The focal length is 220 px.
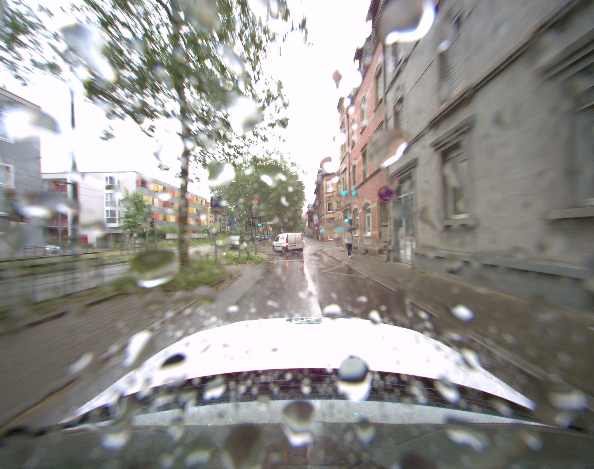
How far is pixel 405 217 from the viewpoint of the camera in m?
9.60

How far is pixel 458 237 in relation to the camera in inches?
238

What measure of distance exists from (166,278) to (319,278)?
4665 mm

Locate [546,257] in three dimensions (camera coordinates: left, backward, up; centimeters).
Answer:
(-430, -388, -42)

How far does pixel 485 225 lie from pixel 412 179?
12.3ft

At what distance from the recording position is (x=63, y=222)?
38834 millimetres

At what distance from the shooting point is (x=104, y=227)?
3662 centimetres

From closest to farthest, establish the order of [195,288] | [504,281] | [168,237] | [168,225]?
[504,281], [195,288], [168,237], [168,225]

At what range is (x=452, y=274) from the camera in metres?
6.22

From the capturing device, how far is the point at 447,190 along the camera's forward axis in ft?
22.0

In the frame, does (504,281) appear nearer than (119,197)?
Yes

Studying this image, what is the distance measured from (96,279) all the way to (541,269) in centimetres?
917

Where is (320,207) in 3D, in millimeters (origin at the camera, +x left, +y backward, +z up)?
(-3954, -44853, 5135)

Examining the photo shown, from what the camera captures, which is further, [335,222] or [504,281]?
[335,222]

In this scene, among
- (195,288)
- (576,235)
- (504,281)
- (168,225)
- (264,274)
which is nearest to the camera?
(576,235)

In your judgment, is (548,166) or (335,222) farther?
(335,222)

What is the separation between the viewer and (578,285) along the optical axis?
3.42 metres

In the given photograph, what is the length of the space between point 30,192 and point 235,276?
2382cm

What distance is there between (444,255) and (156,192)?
4920 cm

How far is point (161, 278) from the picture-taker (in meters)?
5.99

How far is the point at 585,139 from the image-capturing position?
364 centimetres

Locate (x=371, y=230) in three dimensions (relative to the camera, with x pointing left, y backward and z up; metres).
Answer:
(-4.26, -13.47, 0.13)

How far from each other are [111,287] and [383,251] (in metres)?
11.4
